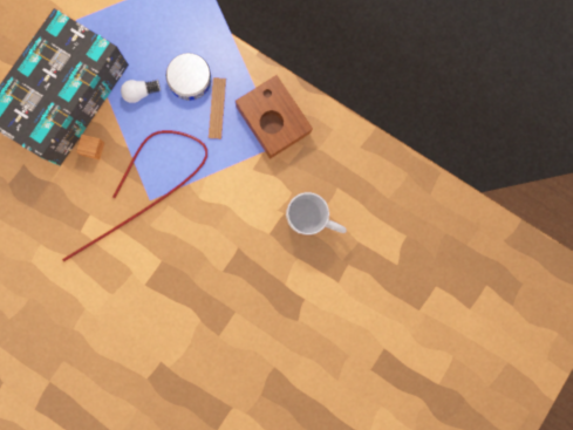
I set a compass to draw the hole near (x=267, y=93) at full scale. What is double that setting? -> 0.017 metres
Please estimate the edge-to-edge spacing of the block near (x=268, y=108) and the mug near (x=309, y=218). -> 0.088 metres
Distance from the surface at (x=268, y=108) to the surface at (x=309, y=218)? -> 0.217 metres
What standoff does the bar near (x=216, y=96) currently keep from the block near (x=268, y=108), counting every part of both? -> 0.021 metres
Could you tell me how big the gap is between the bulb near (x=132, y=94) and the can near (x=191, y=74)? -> 0.015 metres
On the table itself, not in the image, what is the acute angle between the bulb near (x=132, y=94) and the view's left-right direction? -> 14°
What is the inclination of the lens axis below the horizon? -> 84°
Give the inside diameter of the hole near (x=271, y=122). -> 0.045 metres
